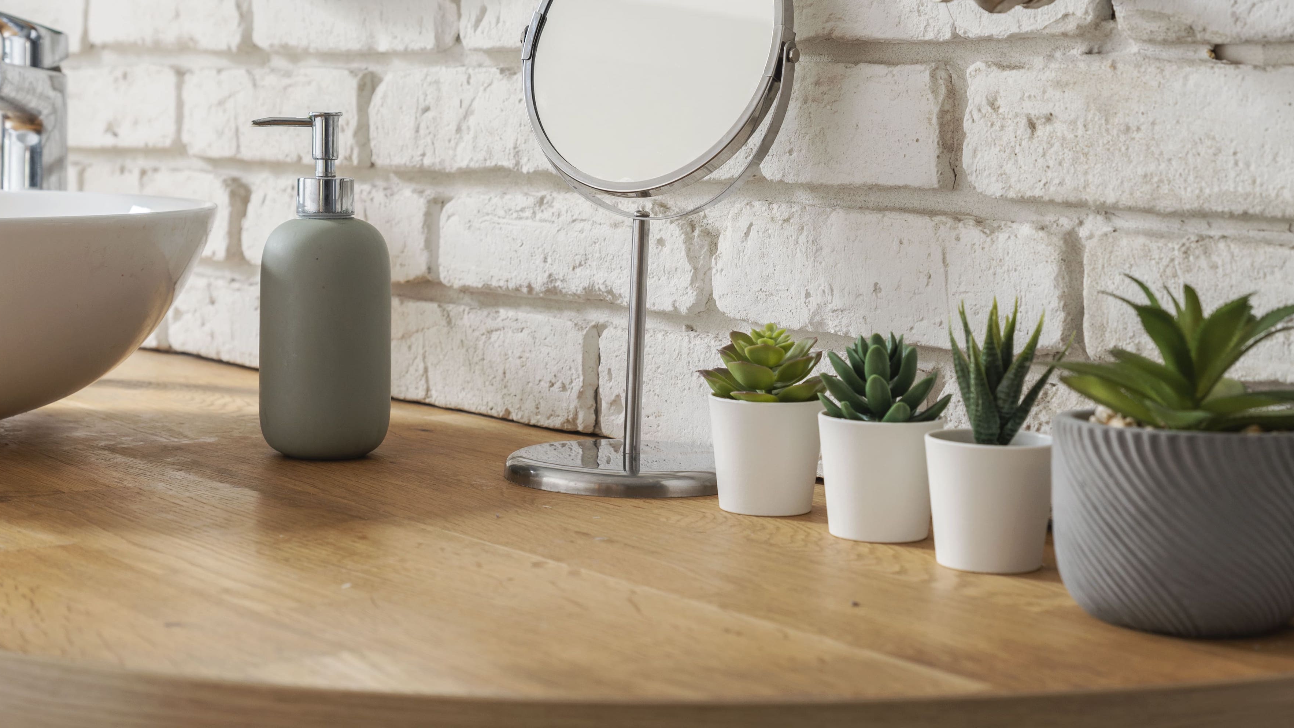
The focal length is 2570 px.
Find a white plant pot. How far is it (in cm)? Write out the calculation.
Pixel: (989, 500)
Edges: (967, 429), (1001, 571)
Size in the image = √((1001 − 967)² + (571 − 429)²) = 146 px
True size ≈ 6.4 cm
Distance = focal length × true size ÷ size in the image = 2570 × 6.4 ÷ 146 = 112.7 cm
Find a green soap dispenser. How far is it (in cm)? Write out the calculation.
Pixel: (324, 315)
Edges: (320, 113), (327, 458)
Size in the image = √((327 − 320)² + (458 − 113)²) = 345 px
True size ≈ 18.5 cm
Distance = focal length × true size ÷ size in the image = 2570 × 18.5 ÷ 345 = 137.8 cm
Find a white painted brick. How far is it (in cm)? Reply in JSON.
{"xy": [1210, 139], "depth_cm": 117.5}
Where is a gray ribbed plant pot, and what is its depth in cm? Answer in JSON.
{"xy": [1188, 525], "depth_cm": 101.6}
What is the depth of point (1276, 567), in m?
1.020
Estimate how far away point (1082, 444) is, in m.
1.033
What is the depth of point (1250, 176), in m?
1.161
